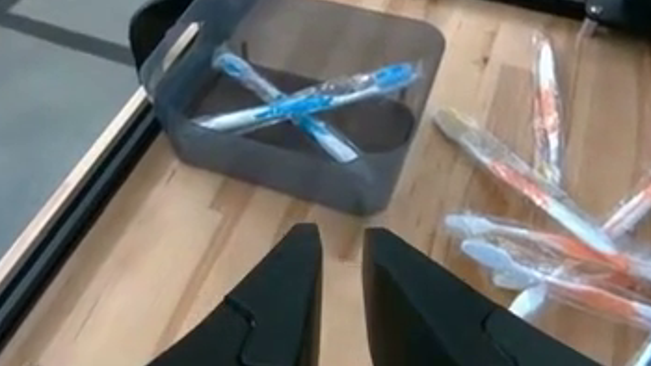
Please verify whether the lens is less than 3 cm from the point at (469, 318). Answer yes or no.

no

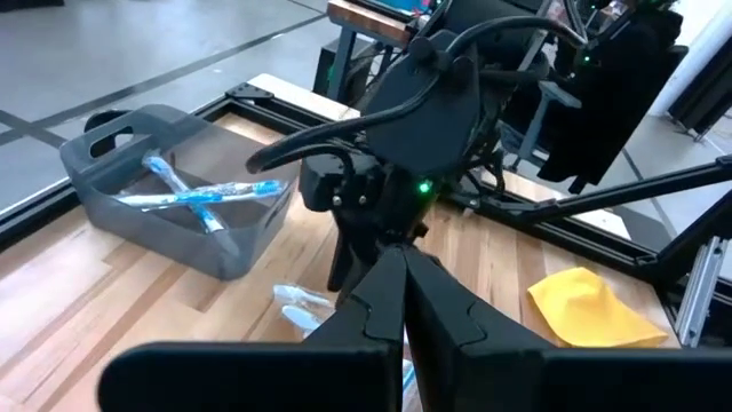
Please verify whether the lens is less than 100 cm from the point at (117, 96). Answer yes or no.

no

